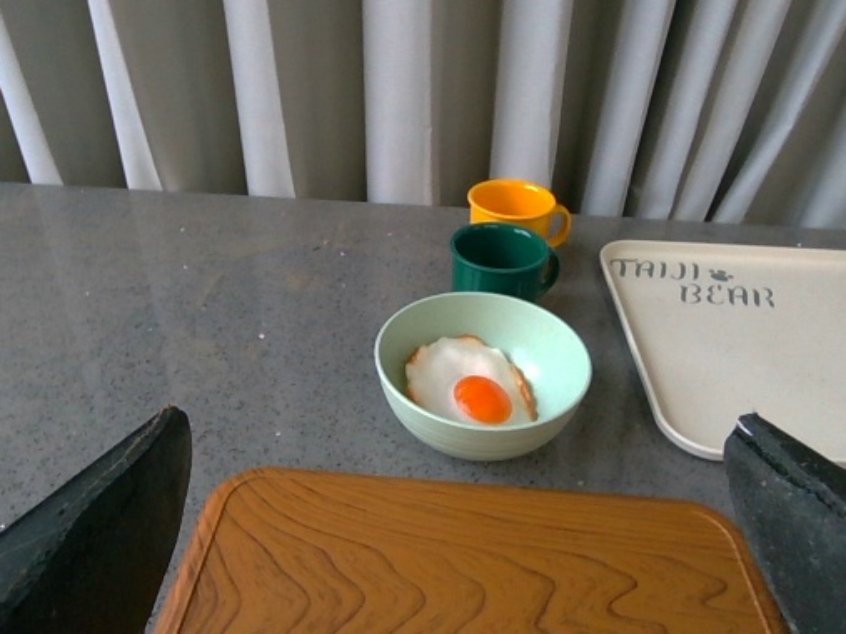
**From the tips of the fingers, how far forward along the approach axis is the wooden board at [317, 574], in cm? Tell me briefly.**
Close to 13.4 centimeters.

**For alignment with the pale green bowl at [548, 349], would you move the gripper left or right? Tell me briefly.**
Easy: right.

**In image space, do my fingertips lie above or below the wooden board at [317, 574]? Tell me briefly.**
The fingertips appear above the wooden board at [317, 574] in the 2D image.

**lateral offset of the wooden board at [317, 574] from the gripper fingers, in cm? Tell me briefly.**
Close to 4.5 centimeters to the left.

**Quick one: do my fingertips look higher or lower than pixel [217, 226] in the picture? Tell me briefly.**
In the picture, the fingertips appear lower than pixel [217, 226].

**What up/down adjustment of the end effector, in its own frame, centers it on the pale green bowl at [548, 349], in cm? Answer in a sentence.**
It's 18.2 centimeters down.

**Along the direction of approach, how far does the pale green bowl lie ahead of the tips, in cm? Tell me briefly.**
28.2 centimeters along the approach axis.

